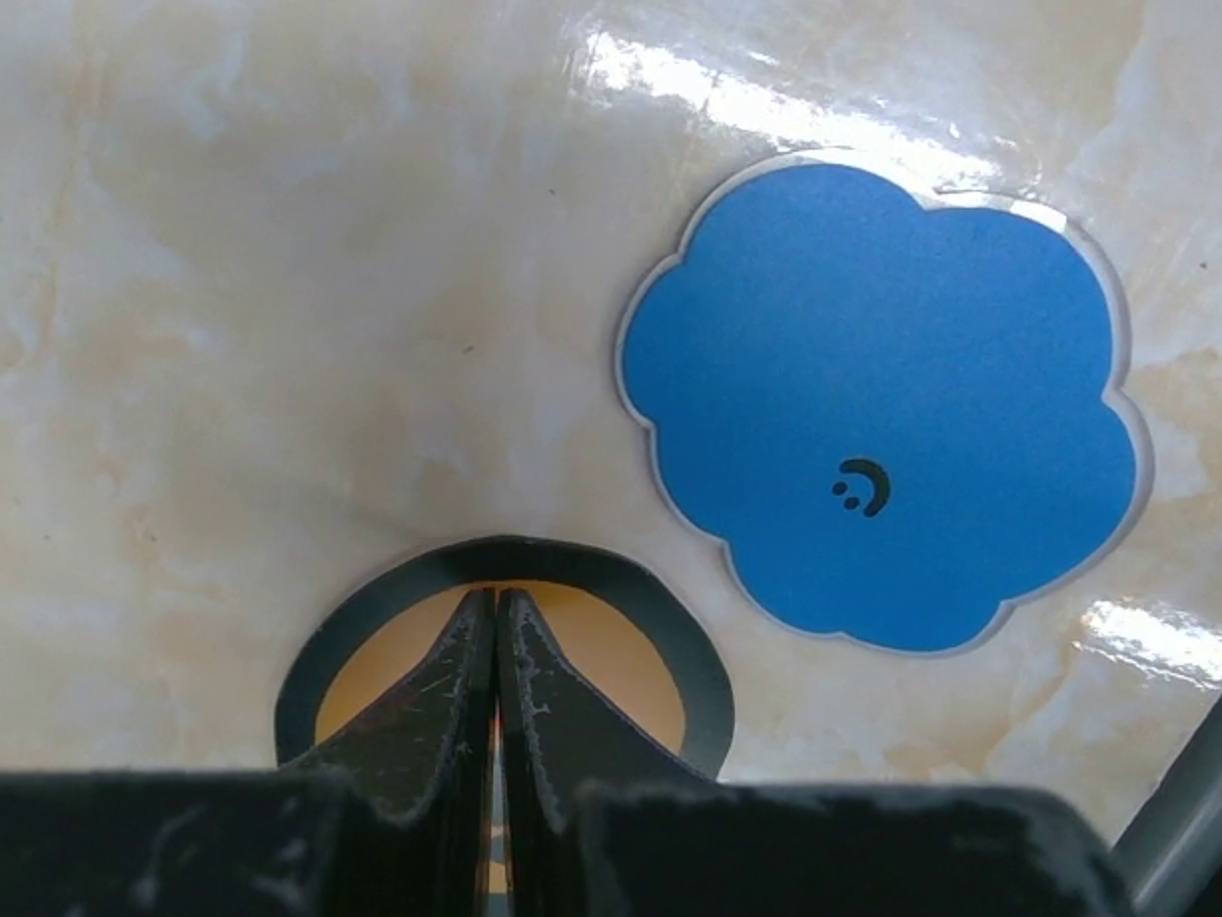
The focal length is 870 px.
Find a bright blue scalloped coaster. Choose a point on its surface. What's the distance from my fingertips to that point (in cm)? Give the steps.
Where the fingertips would meet: at (498, 605), depth: about 14.9 cm
Bright blue scalloped coaster: at (871, 340), depth: about 13.4 cm
Forward = object depth - fingertip depth = 13.4 - 14.9 = -1.5 cm
Right of the fingertips: about 5.9 cm
Down from the fingertips: about -4.3 cm
Straight-line distance = sqrt(forward^2 + right^2 + down^2) = sqrt((-1.5)^2 + 5.9^2 + (-4.3)^2) = 7.5 cm
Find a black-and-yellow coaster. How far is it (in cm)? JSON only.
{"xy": [635, 644], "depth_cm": 15.6}
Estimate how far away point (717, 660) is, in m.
0.156
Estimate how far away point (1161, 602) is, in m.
0.147
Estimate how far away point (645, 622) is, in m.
0.154
